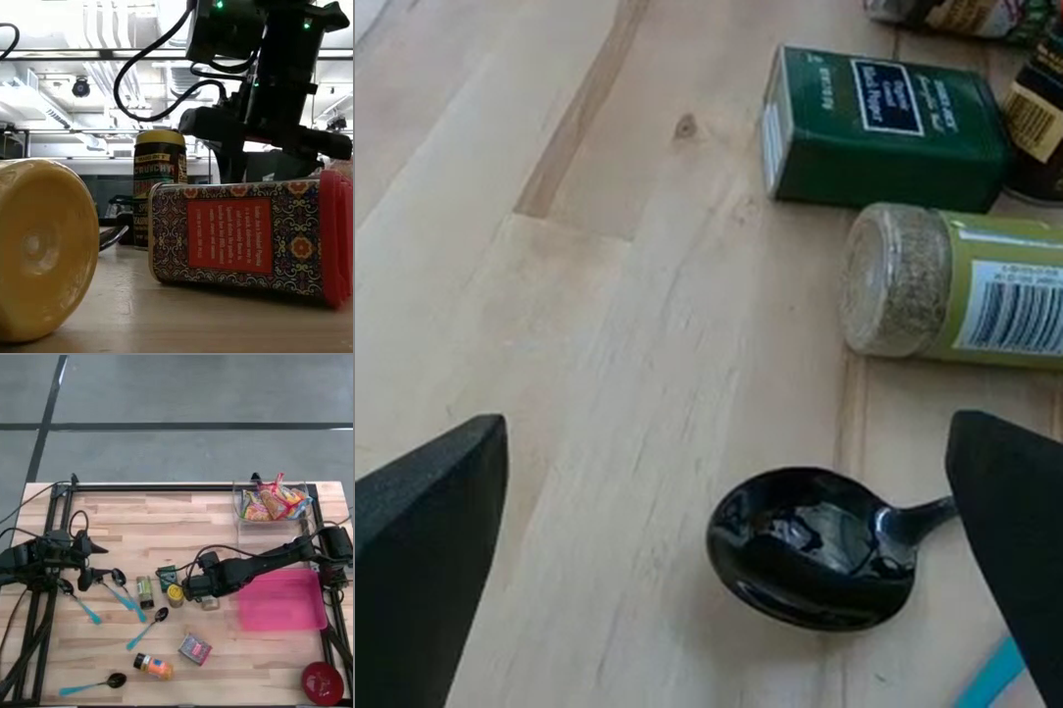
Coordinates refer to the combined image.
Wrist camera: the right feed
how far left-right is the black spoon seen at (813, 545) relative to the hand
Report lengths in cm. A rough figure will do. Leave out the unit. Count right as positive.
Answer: +2
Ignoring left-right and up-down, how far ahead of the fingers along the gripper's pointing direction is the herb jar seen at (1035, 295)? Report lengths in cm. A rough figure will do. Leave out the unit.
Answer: 9
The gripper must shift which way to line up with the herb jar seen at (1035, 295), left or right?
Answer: right
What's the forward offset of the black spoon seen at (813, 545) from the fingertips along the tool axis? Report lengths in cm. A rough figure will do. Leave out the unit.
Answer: 4
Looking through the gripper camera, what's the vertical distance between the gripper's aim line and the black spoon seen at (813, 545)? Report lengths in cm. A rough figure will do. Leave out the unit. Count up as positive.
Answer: -5
